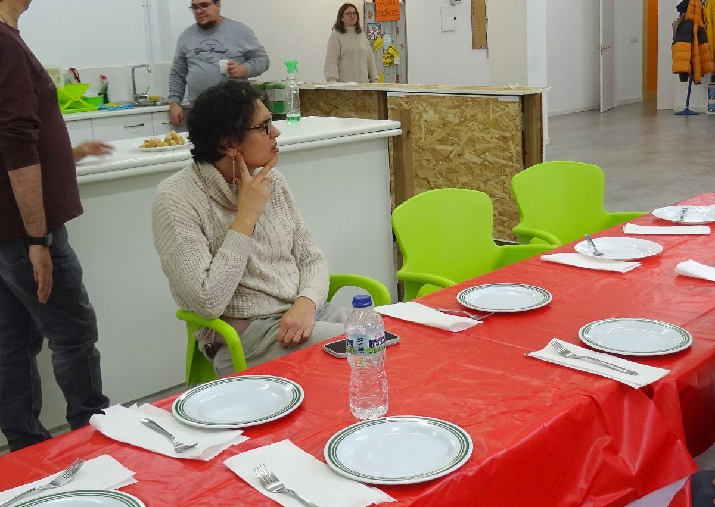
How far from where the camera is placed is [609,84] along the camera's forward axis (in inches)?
515

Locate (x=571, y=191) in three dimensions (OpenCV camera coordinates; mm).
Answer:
(922, -264, 3464)

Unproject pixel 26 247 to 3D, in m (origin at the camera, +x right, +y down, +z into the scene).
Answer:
(-1.00, -0.02, 2.62)

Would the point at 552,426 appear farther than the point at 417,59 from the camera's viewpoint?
No

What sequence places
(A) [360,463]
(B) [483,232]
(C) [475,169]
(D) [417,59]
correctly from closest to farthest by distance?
1. (A) [360,463]
2. (B) [483,232]
3. (C) [475,169]
4. (D) [417,59]

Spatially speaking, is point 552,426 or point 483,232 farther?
point 483,232

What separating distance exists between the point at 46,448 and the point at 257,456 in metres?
0.38

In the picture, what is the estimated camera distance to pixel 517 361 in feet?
5.58

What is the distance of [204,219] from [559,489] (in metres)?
1.33

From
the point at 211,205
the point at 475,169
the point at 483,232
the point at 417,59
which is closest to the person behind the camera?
the point at 211,205

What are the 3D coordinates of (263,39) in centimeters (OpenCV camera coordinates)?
(-97, -222, 849)

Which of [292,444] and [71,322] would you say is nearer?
[292,444]

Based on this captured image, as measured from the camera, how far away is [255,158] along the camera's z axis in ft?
7.99

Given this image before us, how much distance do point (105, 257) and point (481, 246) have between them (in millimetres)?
1400

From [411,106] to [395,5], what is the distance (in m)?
4.44

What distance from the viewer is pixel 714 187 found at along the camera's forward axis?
6.63 meters

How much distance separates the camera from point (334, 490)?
1.26m

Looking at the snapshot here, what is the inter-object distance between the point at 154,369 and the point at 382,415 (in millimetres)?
2056

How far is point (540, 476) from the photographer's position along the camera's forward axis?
1.42 meters

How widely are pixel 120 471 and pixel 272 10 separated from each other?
303 inches

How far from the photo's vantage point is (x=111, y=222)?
315cm

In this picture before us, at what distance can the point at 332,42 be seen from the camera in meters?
8.08

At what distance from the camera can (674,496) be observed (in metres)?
1.57
